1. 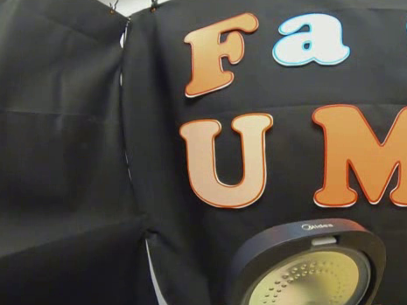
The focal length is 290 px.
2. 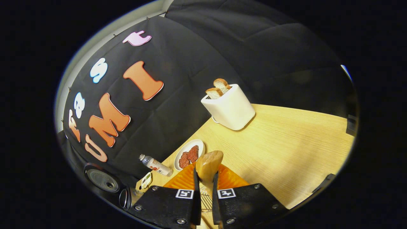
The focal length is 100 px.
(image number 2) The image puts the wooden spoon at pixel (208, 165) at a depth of 10 centimetres.
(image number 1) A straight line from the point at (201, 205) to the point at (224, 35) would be 64 centimetres long.
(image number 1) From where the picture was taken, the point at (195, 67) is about 89 centimetres away.
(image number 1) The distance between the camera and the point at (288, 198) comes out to 72 centimetres.
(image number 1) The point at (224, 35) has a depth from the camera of 87 centimetres.
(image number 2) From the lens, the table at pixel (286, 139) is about 20 centimetres away.
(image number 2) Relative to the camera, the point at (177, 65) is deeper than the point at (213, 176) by 46 centimetres.
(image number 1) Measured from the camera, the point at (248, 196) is 78 centimetres away.
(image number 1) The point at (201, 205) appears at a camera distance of 88 centimetres.
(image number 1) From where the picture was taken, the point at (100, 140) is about 89 centimetres away.
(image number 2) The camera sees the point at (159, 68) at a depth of 53 centimetres.
